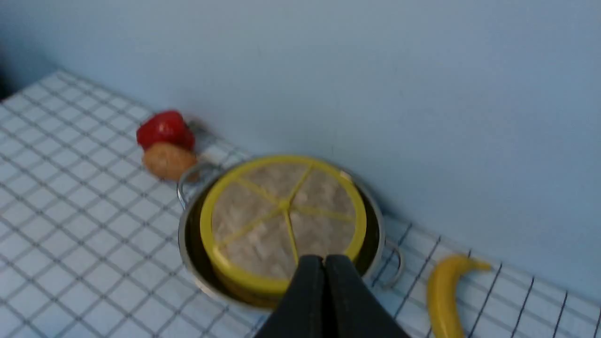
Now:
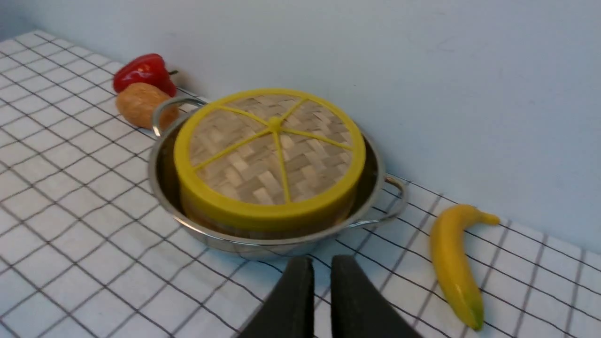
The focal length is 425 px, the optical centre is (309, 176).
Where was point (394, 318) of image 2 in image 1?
on the gripper
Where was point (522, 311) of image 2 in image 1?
out of view
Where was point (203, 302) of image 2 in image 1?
out of view
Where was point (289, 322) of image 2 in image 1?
on the gripper
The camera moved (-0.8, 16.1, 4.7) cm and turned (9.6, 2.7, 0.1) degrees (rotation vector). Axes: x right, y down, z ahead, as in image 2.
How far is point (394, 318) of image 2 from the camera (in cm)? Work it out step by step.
Same point in image 1: it moves with the camera, so can't triangulate
Estimated depth ≈ 8.3 cm
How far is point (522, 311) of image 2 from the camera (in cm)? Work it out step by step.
Same point in image 1: out of view, so can't triangulate
Estimated depth ≈ 46.3 cm
